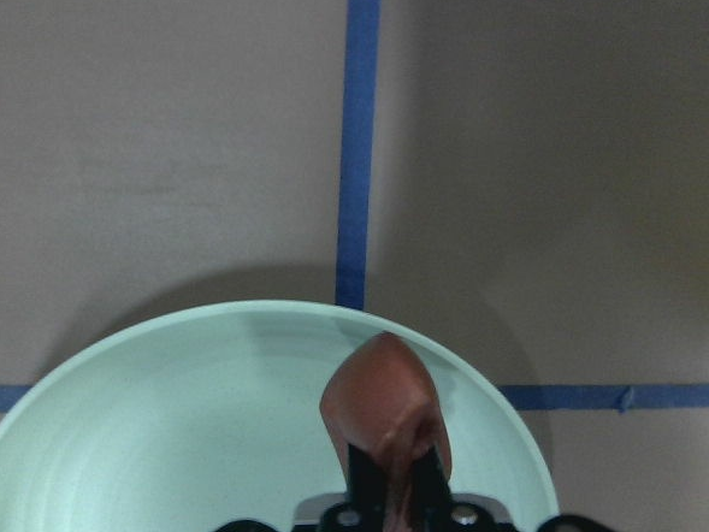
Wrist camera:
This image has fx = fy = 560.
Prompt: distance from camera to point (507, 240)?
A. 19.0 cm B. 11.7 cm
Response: A. 19.0 cm

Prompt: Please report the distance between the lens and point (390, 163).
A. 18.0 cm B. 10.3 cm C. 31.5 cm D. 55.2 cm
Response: A. 18.0 cm

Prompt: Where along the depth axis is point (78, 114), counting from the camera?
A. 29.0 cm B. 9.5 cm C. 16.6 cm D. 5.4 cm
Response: C. 16.6 cm

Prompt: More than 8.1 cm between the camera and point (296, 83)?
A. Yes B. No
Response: A. Yes

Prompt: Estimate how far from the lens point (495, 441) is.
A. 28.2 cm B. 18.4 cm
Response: B. 18.4 cm

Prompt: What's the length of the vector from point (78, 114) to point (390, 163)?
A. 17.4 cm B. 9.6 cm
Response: B. 9.6 cm

